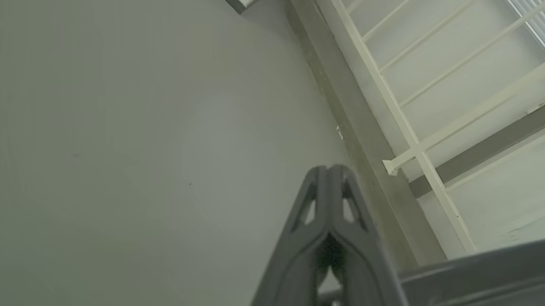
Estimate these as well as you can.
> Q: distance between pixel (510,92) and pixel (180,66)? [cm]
101.0
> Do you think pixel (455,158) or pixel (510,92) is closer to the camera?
pixel (510,92)
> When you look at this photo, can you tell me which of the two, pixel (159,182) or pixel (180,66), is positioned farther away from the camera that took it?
pixel (180,66)
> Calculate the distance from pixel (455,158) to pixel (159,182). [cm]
97.7
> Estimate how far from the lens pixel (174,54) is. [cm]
105.9
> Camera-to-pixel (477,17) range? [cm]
113.1
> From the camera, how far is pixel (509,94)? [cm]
103.8
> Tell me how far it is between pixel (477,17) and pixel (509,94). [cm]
30.6
